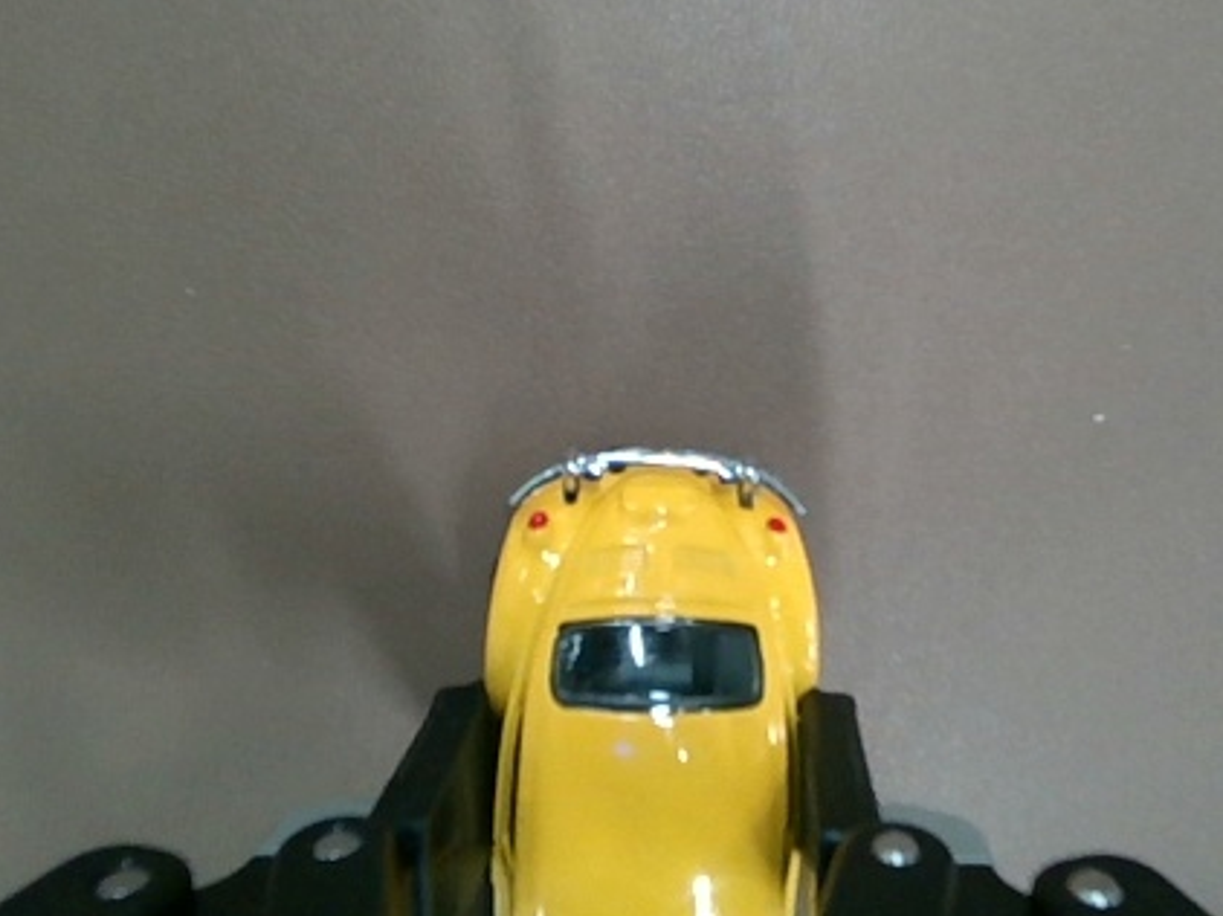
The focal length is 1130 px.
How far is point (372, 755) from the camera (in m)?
0.165
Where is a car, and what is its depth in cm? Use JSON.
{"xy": [650, 613], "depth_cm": 14.1}
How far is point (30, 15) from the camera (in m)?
0.150
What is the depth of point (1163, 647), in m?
0.179
